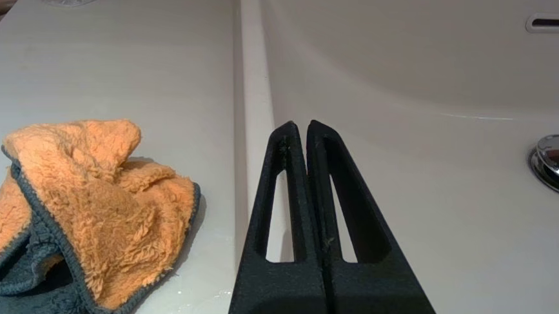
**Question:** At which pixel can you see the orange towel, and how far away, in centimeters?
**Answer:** [91, 214], 17.4 cm

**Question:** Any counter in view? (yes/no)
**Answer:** Yes.

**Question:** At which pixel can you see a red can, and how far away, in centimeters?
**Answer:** Can't see any red can.

